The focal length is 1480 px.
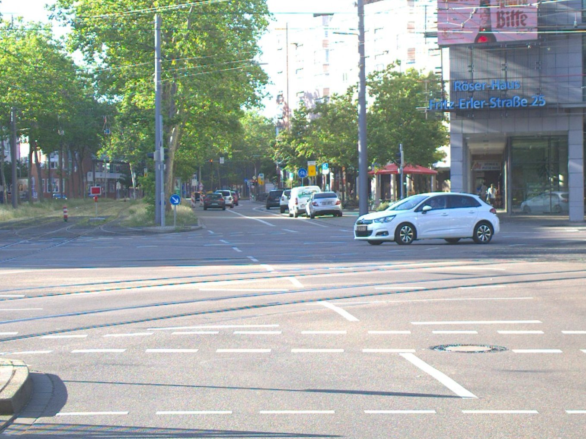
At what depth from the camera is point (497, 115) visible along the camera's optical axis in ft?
210

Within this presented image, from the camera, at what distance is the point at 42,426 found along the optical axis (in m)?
9.80

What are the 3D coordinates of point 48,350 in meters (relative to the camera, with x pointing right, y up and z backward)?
(-2.43, -1.29, -14.70)

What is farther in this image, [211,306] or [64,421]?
[211,306]

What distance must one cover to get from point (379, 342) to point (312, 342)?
0.71 meters

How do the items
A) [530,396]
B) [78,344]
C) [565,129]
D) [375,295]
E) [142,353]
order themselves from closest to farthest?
[530,396], [142,353], [78,344], [375,295], [565,129]

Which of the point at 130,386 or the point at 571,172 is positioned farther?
the point at 571,172

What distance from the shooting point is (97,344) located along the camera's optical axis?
15138mm

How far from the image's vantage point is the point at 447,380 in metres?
12.0

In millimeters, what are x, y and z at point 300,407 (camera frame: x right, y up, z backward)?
(55, -1340, -10596)

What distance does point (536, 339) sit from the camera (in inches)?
609

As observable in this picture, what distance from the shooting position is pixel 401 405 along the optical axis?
10.7 m

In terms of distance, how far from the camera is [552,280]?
25.0 metres

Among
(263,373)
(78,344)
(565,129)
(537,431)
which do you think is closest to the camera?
(537,431)

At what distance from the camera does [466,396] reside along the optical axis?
11.2 meters

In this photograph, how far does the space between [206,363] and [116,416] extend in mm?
3188

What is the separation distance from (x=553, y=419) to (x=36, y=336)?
7.91 meters

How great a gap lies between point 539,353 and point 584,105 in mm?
49127

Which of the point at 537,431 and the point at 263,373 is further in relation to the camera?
the point at 263,373

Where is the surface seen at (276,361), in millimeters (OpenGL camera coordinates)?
(-151, -1287, -13454)

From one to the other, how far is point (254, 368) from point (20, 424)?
11.2 feet

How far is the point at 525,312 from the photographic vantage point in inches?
733

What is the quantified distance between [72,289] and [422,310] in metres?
7.43
